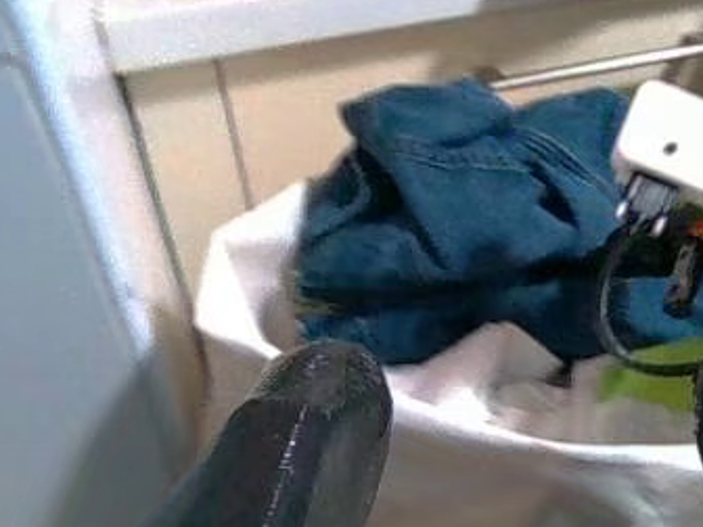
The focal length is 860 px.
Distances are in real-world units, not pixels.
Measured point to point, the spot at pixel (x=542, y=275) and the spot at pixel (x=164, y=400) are 215 mm apart.
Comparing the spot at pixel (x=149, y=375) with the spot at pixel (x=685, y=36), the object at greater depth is the spot at pixel (x=685, y=36).
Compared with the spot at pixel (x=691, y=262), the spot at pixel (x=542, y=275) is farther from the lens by 89 mm.
